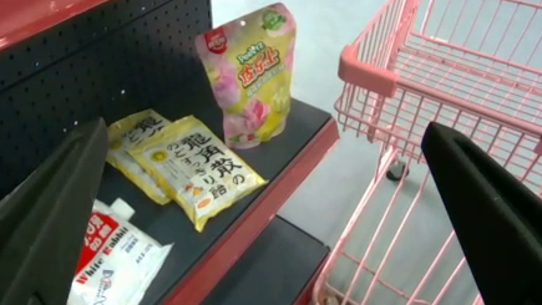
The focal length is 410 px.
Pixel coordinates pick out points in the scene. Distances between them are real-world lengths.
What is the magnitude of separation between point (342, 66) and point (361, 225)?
2.431ft

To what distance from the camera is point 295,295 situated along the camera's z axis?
35.34 inches

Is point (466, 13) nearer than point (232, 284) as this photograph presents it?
No

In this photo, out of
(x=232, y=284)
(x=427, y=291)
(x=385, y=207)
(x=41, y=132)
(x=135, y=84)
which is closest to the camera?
(x=41, y=132)

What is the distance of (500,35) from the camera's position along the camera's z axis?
198.2 centimetres

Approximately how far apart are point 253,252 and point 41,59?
61.4 centimetres

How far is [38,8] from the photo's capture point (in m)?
0.199

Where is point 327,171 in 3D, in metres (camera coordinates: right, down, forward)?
(0.174, 0.060, 1.305)

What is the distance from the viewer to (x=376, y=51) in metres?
0.634

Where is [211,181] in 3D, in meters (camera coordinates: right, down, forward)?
(-0.088, 0.043, 0.593)

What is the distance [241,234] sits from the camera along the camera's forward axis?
58.0 cm

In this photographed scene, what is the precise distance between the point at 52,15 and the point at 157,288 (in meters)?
0.381

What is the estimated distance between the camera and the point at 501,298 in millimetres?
100

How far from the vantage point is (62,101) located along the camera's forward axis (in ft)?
1.972

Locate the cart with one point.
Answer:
(487, 108)

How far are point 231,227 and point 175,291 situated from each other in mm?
116

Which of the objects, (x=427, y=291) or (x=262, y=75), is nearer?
(x=262, y=75)

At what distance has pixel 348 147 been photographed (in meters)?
1.380
